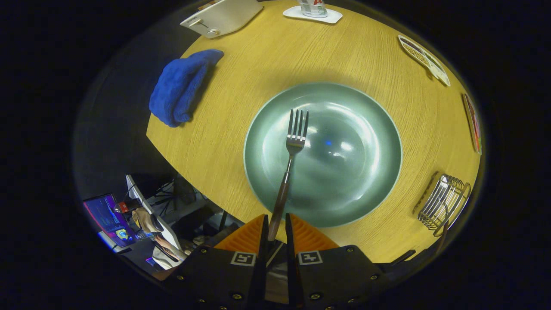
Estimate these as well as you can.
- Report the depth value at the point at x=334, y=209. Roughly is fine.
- Estimated at 17 cm.
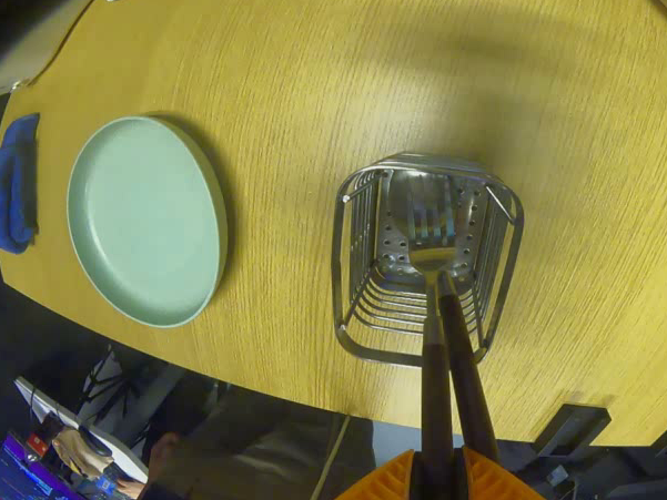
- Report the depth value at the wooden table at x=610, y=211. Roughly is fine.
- Estimated at 19 cm.
